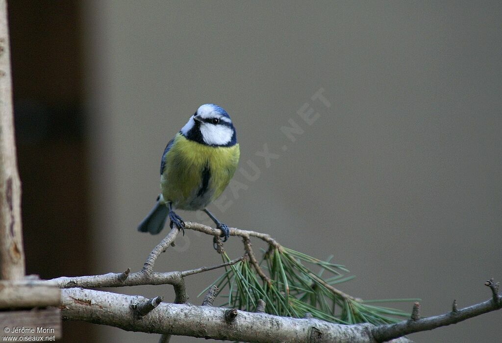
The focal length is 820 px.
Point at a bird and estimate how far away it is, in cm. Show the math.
Pixel: (195, 170)
Edges: (155, 234), (224, 110)
Apparent size = √((224 - 155)² + (234 - 110)²) = 142 px
True size ≈ 10.7 cm
Distance from the camera = focal length × true size / apparent size = 820 × 10.7 / 142 = 61.8 cm
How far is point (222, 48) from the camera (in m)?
0.779
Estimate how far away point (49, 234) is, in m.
0.726
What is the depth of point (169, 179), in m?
0.627
